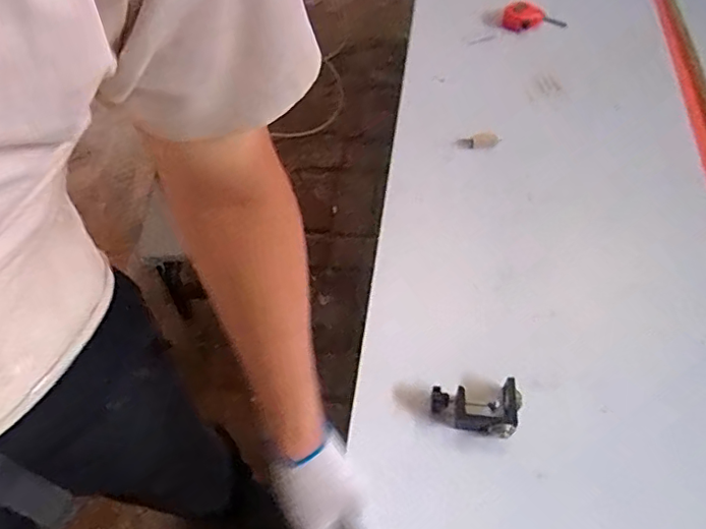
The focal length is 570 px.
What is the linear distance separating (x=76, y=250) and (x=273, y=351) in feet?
0.624

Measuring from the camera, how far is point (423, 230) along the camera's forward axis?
4.236ft

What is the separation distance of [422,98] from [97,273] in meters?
1.056

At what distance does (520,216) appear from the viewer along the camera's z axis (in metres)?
1.210

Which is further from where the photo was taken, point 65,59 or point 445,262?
point 445,262

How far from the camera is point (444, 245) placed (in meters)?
1.251

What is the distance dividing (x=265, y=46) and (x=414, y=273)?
106.5 cm

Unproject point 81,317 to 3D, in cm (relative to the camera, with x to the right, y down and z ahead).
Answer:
(-23.4, 4.6, 48.8)

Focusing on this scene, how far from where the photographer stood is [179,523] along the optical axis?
121.8 centimetres

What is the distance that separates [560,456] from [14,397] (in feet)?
2.871

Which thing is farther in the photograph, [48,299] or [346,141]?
[346,141]

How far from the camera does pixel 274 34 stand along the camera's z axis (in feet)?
0.912

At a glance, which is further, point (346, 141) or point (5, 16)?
point (346, 141)

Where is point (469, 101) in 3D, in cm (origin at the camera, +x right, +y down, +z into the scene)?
(27.0, -37.8, 131.1)

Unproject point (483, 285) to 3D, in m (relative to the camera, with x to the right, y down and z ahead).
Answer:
(0.273, 0.044, 1.180)

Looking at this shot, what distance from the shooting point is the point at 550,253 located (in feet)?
3.469

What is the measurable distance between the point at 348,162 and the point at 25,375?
5.024 feet

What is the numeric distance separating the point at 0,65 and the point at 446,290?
44.90 inches

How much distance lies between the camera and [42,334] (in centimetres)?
45.0

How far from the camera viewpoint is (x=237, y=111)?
30.8 cm

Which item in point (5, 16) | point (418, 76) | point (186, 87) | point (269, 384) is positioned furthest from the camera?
point (418, 76)

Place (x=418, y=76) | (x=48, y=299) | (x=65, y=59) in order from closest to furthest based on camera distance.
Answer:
1. (x=65, y=59)
2. (x=48, y=299)
3. (x=418, y=76)

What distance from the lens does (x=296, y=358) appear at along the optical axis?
50.7cm
